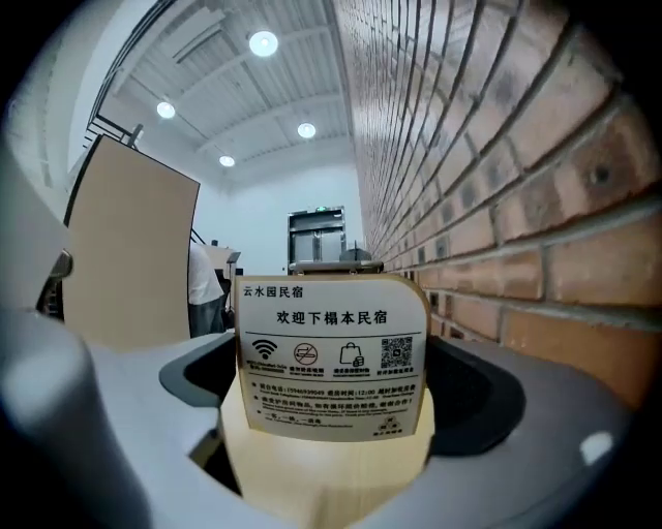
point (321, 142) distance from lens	187.6 inches
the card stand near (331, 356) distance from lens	2.9 inches
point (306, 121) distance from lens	152.5 inches
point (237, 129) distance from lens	136.5 inches
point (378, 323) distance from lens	2.9 inches
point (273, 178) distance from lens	197.3 inches
